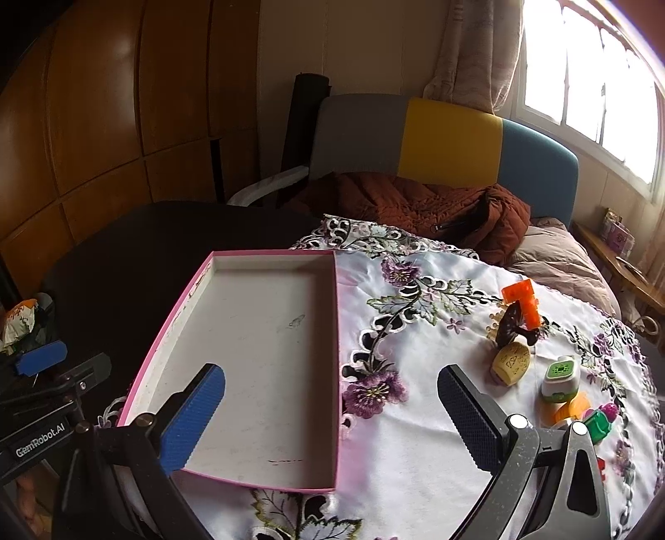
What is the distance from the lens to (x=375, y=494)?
0.147 m

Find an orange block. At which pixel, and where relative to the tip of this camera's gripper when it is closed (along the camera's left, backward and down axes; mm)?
[522, 303], offset (-224, -110, -21)

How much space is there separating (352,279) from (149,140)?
100.3cm

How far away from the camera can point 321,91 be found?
93.4 cm

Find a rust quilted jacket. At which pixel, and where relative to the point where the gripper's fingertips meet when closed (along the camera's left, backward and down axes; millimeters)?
[416, 208], offset (-249, -562, -277)

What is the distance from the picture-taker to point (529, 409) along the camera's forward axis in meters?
0.198

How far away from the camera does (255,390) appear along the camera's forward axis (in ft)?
0.716

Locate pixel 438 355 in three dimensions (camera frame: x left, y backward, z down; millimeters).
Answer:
(-119, -258, 72)

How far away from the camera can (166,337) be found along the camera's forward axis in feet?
0.777

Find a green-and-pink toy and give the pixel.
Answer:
[601, 418]

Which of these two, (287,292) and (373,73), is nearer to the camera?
(287,292)

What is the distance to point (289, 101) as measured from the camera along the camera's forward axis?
1.117 m

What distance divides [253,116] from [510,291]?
1.528 m

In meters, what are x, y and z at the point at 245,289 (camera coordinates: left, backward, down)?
(0.116, -0.332, -0.001)

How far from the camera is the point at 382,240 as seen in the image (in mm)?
444

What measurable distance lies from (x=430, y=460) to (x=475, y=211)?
2.170 ft

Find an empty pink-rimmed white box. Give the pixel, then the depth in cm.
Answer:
(258, 366), 24.1 cm

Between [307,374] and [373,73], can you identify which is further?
[373,73]

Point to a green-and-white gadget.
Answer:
(561, 379)

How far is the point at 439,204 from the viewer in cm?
67.0

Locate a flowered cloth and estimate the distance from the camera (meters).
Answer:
[416, 449], 0.178 meters

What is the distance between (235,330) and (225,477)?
16.4 centimetres

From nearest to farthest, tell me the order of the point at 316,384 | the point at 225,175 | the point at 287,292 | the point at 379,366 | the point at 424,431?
the point at 424,431, the point at 316,384, the point at 379,366, the point at 287,292, the point at 225,175
